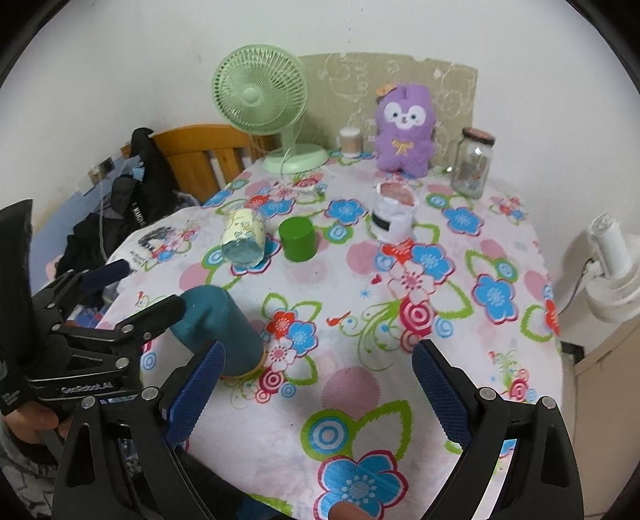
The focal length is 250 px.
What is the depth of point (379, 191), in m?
0.326
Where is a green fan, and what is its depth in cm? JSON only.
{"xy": [259, 82], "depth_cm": 35.7}
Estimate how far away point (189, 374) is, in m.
0.079
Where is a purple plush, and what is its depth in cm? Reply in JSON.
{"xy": [405, 118], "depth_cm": 42.9}
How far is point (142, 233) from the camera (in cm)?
62.8
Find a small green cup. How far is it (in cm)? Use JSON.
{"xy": [296, 232], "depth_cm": 33.2}
